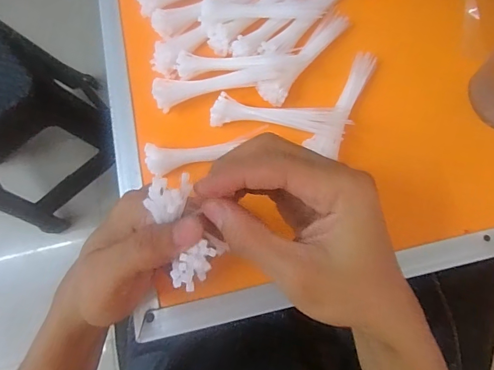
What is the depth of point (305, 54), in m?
0.314
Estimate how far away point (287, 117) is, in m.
0.295
